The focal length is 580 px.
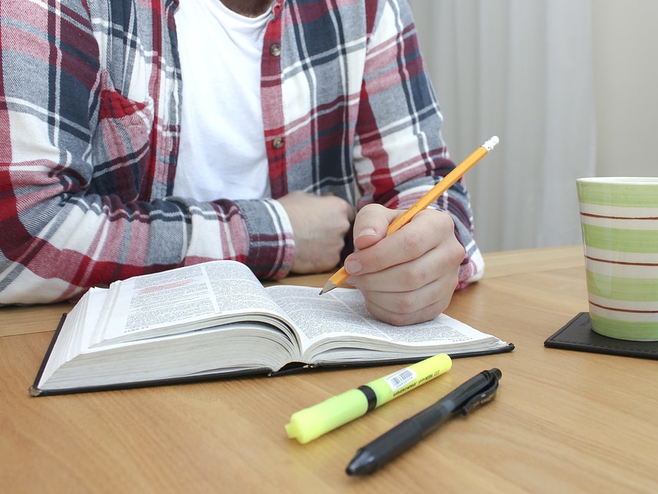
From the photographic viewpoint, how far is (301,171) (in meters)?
1.05

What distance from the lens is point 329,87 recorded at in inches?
40.0

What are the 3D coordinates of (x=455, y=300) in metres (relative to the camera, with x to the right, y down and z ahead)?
(0.15, 0.07, 0.71)

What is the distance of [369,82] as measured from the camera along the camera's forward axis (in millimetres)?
1003

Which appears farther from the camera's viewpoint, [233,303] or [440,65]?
[440,65]

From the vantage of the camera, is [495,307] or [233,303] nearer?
[233,303]

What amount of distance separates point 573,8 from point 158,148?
1.16 m

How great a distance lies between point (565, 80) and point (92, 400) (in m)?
1.48

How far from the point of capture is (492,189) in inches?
74.3

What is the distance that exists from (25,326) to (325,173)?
609 mm

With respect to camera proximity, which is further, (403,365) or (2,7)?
(2,7)

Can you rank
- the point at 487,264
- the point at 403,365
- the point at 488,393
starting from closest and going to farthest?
the point at 488,393 < the point at 403,365 < the point at 487,264

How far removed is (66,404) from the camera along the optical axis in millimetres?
401

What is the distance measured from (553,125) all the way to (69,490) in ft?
5.08

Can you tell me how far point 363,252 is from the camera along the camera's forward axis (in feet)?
1.86

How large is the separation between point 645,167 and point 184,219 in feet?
3.76

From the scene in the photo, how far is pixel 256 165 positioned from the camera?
1023mm

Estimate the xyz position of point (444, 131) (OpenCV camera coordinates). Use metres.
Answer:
(0.42, -0.42, 2.10)

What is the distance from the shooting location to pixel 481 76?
186cm

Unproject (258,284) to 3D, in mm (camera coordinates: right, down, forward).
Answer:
(-70, 37, 573)

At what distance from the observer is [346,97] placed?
1.02m

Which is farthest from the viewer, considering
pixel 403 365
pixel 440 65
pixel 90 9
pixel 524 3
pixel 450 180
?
pixel 440 65

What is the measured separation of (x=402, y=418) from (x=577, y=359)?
0.65ft
